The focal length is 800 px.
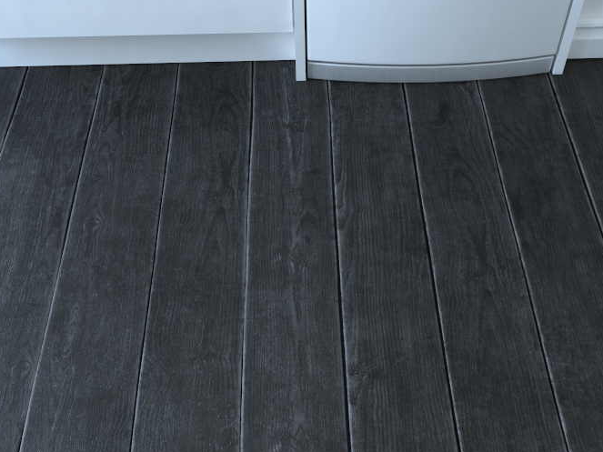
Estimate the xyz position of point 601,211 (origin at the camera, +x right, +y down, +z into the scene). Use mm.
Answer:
(603, -28, 1584)

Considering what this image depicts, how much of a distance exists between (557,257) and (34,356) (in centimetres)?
96

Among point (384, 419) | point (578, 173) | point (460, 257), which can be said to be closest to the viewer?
point (384, 419)

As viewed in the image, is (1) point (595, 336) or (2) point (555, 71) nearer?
(1) point (595, 336)

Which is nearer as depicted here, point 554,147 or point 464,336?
point 464,336

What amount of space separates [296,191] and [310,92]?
0.95ft

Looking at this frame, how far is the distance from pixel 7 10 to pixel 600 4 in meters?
1.29

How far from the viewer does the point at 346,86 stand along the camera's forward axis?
1.81m

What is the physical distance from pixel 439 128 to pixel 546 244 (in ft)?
1.16

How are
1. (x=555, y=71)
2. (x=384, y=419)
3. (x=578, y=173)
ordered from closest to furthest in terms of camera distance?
(x=384, y=419)
(x=578, y=173)
(x=555, y=71)

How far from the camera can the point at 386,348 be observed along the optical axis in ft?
4.66

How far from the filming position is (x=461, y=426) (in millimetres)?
1336

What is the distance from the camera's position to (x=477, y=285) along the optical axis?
1.49 m

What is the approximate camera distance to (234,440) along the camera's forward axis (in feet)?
4.38

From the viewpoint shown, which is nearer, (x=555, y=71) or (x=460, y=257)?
(x=460, y=257)

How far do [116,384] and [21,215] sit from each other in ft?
1.41

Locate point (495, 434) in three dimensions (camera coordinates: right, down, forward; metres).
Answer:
(0.31, 0.33, 1.33)

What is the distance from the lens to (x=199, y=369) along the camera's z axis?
4.62ft

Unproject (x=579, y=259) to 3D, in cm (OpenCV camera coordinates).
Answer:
(53, 7, 152)

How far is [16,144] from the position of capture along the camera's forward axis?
173cm

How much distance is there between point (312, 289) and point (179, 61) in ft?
2.28

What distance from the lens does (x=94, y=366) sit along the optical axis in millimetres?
1416

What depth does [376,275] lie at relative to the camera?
1511mm
